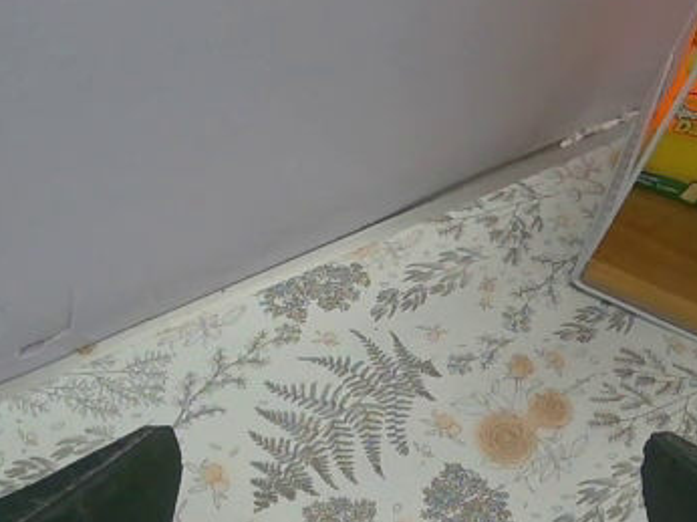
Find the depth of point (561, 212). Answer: 558 millimeters
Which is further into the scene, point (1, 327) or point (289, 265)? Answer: point (289, 265)
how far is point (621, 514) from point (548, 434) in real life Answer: 63 millimeters
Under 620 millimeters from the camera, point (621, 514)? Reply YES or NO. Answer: YES
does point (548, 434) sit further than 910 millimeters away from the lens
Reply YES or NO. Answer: NO
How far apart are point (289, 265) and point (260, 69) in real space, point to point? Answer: 140 millimeters
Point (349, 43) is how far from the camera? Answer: 434 millimeters
